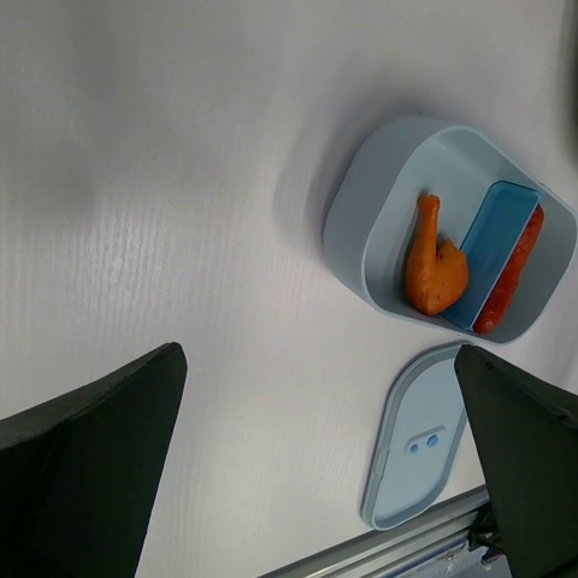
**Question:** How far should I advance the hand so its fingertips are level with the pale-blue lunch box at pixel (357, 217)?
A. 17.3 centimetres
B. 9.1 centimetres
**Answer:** B.

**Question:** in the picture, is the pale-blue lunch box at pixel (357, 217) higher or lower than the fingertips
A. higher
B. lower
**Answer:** A.

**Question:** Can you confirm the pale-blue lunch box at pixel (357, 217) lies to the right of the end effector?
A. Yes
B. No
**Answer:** A.

